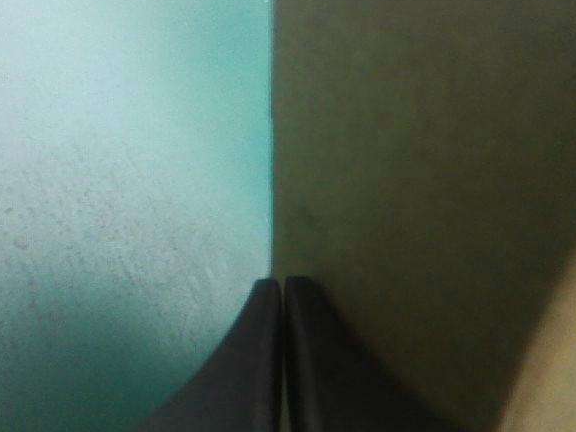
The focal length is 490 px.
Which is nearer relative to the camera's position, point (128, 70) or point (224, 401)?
point (224, 401)

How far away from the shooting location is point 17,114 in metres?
0.39

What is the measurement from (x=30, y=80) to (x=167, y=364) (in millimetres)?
260

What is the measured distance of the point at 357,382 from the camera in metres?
0.08

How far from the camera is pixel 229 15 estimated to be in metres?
0.73

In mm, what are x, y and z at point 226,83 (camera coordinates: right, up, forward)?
(-80, 173, 633)

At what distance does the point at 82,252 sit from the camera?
0.37 m

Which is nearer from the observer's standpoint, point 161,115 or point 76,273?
point 76,273

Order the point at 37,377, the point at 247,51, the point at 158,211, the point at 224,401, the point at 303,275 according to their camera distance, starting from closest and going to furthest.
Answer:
the point at 224,401 < the point at 303,275 < the point at 37,377 < the point at 158,211 < the point at 247,51

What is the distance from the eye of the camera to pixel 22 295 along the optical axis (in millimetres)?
326

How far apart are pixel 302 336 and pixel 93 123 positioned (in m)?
0.40

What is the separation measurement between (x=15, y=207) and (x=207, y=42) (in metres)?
0.39

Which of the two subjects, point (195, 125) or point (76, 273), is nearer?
point (76, 273)

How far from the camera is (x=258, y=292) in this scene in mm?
108

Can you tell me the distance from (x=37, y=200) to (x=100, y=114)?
118 millimetres

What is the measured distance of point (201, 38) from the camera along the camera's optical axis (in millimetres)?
642

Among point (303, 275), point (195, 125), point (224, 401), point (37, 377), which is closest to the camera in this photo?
point (224, 401)

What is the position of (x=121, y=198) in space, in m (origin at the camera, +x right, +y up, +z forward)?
(-0.142, 0.015, 0.421)

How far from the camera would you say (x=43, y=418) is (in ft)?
0.99

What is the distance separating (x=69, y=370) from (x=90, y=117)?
8.73 inches

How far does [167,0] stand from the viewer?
24.59 inches

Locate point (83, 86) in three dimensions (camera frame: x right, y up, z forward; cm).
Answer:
(-18.9, 12.0, 44.9)
